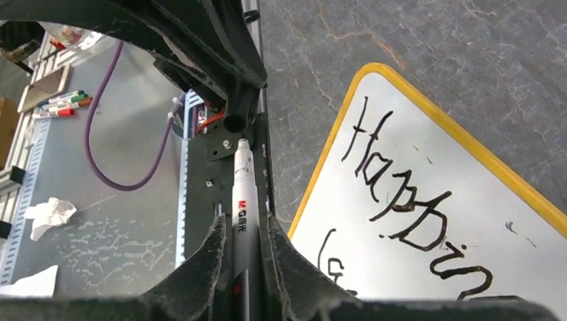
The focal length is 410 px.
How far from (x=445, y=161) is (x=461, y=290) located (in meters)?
0.069

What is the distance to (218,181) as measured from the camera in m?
0.489

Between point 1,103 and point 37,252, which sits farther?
point 1,103

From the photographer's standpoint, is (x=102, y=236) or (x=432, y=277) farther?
(x=102, y=236)

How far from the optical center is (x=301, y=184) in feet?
1.444

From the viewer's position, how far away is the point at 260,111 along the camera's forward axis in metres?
0.512

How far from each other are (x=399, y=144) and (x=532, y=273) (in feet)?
0.312

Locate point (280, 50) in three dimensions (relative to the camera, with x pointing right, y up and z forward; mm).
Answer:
(-5, 147, 550)

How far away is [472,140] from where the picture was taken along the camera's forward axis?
0.678ft

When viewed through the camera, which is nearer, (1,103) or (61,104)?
(61,104)

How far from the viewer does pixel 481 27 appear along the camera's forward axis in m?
0.426

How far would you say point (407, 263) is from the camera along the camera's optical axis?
249mm

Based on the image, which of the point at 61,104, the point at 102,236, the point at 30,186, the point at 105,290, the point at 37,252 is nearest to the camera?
the point at 105,290

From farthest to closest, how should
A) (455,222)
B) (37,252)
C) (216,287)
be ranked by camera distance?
(37,252), (455,222), (216,287)

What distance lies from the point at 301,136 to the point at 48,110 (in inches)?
22.53

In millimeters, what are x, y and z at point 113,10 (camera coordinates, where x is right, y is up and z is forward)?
(-53, 47, 125)

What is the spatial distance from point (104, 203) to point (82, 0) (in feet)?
1.695

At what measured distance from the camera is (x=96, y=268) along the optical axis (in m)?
0.523

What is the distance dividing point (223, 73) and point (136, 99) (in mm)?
534

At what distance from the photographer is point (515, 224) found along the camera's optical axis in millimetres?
191

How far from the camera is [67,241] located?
1.885 feet

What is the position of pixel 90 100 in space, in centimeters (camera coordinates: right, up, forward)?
(-35.1, 10.8, 71.4)

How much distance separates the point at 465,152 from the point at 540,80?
22.4cm
